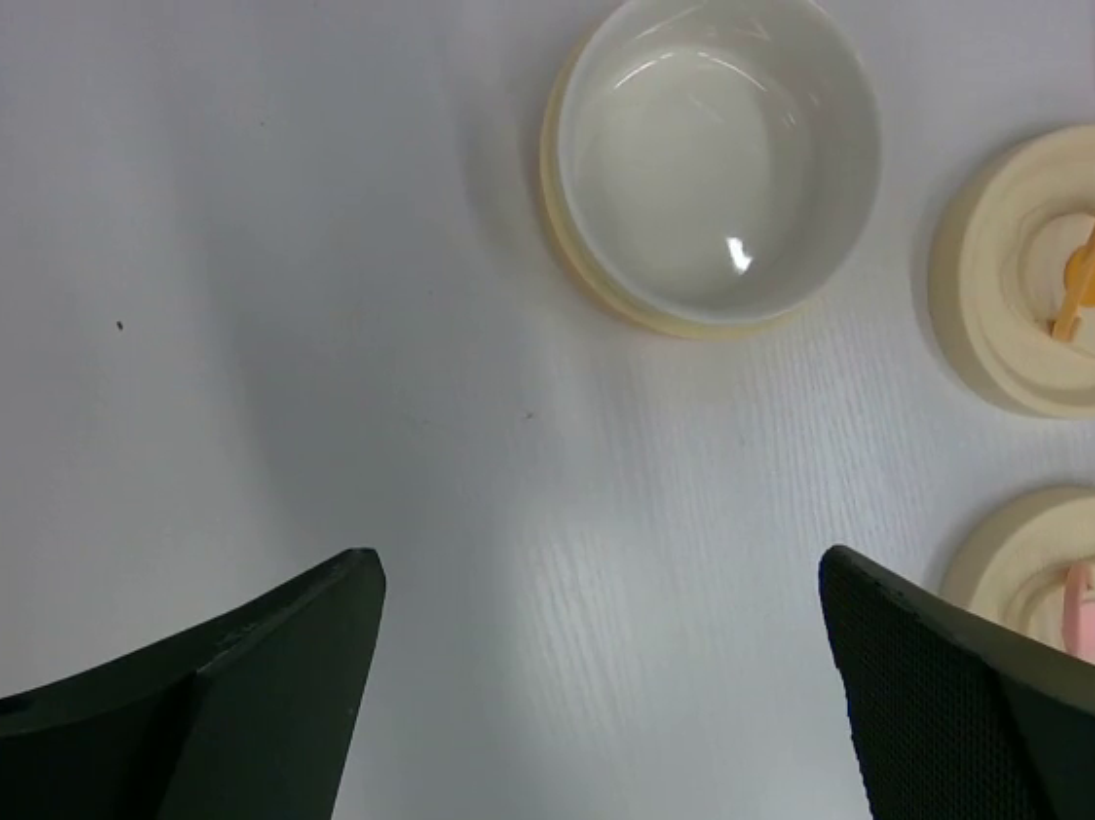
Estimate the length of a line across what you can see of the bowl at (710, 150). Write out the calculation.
True span: about 11.1 cm
Edges: (542, 168), (879, 168)
Span in pixels = 879 - 542 = 337 px
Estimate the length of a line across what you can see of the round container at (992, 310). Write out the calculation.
True span: about 11.2 cm
Edges: (1065, 129), (1065, 415)
Span in pixels = 415 - 129 = 286 px
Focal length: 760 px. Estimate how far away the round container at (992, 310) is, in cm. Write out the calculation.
Depth = focal length * true span / span in pixels = 760 * 11.2 / 286 = 29.8 cm
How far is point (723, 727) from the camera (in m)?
0.32
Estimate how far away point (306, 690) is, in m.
0.11
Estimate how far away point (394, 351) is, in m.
0.29
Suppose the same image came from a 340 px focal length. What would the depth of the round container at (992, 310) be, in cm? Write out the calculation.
Depth = focal length * true span / span in pixels = 340 * 11.2 / 286 = 13.3 cm
